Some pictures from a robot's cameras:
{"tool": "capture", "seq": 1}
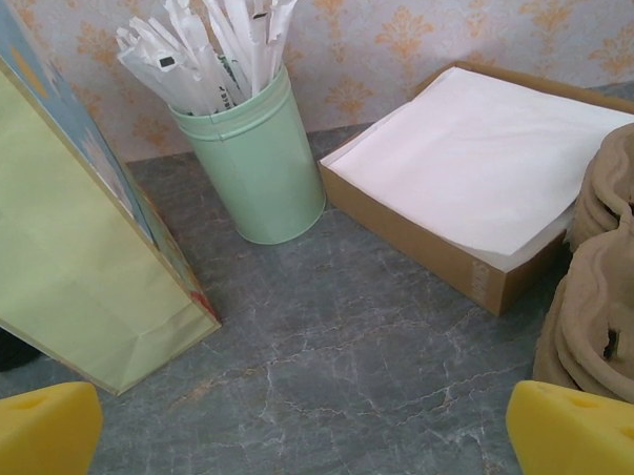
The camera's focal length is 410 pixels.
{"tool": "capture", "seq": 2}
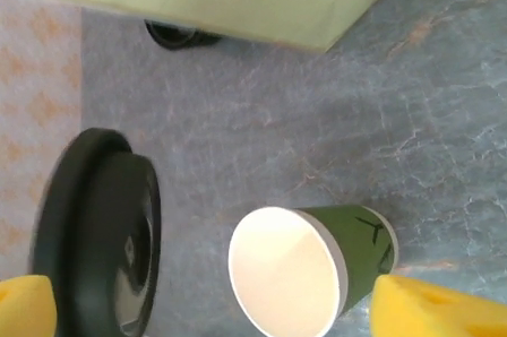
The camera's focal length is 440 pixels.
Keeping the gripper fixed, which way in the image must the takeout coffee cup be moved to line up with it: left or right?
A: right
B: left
B
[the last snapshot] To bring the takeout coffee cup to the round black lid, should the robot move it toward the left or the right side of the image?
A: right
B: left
B
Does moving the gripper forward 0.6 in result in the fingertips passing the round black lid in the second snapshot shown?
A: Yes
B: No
B
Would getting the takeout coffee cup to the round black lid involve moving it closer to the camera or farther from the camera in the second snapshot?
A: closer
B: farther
A
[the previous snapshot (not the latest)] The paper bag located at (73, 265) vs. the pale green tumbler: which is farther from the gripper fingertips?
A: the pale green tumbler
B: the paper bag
A
